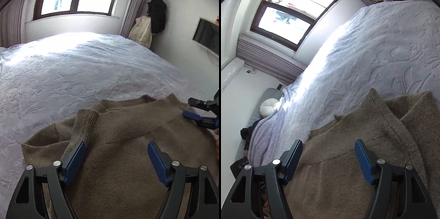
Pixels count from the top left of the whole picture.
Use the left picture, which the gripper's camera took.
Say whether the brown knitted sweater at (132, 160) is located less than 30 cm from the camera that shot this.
yes
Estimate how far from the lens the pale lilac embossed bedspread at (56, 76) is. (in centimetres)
About 29.9 cm.
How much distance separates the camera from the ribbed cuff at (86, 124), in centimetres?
I'd estimate 16.4 cm.
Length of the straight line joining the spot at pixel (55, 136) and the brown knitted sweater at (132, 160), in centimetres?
Roughly 13.6 cm in a straight line.
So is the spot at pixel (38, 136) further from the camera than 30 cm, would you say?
no
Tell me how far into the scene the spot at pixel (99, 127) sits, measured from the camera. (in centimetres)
Close to 17.9 cm.
